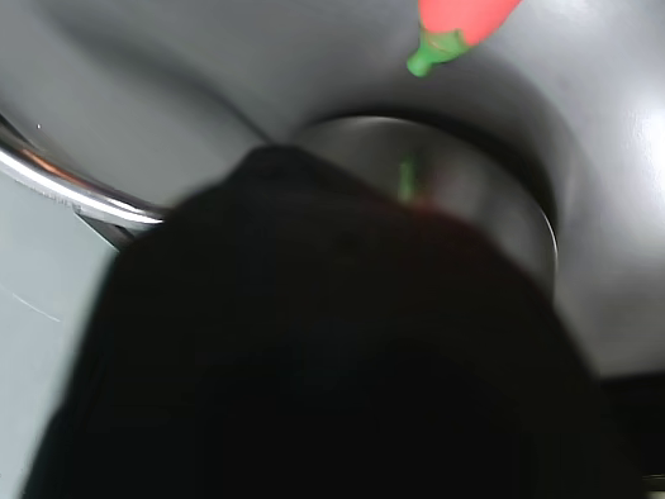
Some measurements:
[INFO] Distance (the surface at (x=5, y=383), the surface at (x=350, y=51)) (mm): 475
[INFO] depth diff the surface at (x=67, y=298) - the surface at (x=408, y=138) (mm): 275
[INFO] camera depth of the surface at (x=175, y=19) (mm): 293
